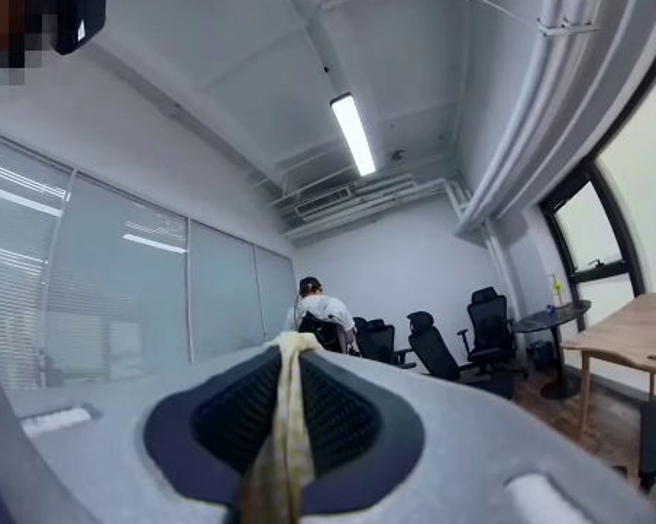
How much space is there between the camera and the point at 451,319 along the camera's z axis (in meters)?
3.264

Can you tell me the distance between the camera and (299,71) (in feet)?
5.908

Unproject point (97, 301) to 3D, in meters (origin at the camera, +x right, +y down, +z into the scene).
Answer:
(-1.539, 0.321, 1.001)

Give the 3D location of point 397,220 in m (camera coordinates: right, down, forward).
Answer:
(1.218, -0.698, 3.790)

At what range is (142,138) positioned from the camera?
1.509 m

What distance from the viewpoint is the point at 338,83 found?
2023 millimetres

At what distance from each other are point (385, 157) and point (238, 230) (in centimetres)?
246.2

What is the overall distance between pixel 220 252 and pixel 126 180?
4.203ft

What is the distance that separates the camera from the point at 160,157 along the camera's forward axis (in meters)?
1.708

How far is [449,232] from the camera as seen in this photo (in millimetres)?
3486

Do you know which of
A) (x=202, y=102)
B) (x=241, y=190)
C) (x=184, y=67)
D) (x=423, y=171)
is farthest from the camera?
(x=423, y=171)

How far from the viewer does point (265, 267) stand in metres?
3.216

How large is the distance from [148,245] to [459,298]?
4.043 metres

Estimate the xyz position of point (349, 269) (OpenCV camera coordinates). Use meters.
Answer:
(0.383, 0.141, 3.908)

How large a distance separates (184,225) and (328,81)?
2205mm

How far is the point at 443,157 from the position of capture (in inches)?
128.69

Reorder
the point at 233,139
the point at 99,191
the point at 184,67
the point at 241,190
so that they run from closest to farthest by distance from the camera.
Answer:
the point at 99,191
the point at 184,67
the point at 233,139
the point at 241,190

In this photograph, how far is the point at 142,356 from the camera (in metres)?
1.231

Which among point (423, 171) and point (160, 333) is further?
point (423, 171)

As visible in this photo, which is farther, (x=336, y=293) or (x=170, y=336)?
(x=336, y=293)

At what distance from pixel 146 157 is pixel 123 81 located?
0.984m

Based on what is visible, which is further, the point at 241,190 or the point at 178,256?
the point at 241,190

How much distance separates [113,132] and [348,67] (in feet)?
7.834
